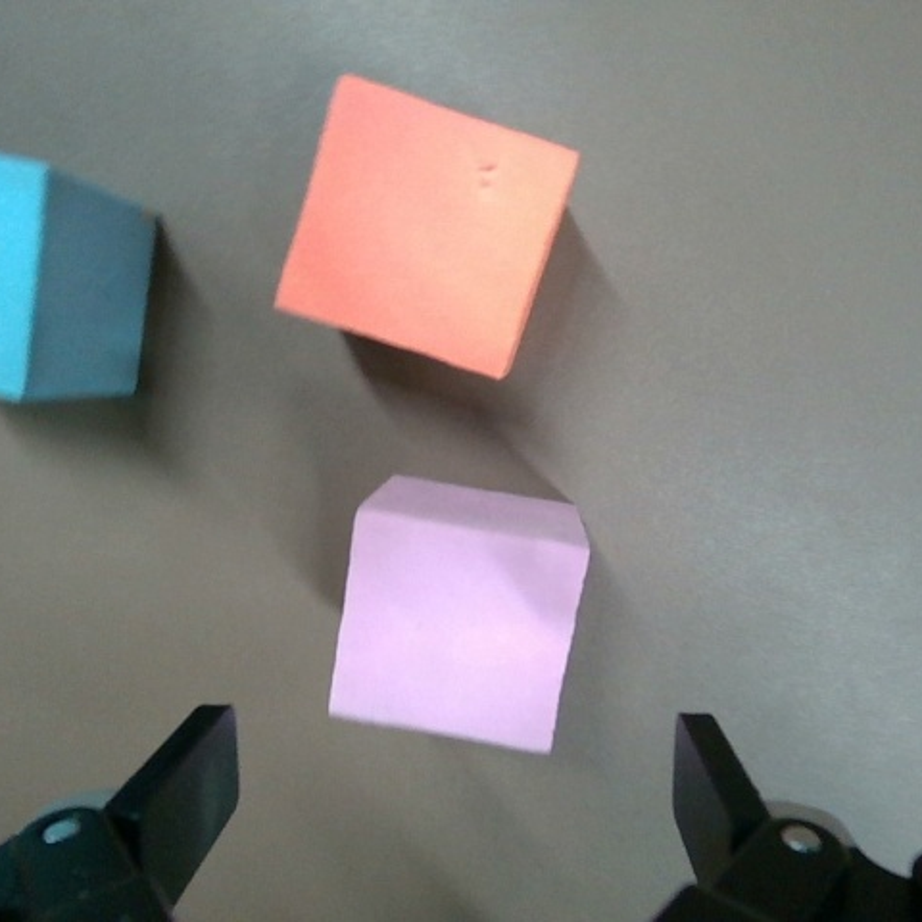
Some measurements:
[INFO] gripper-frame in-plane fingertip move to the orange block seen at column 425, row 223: 0.4 in to the left, 4.8 in up
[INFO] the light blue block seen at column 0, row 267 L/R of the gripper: Left
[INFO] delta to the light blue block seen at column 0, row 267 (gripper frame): 4.8 in to the left, 4.4 in up, 1.5 in forward
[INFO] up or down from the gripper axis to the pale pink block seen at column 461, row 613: Up
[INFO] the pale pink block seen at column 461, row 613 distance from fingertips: 1.7 in
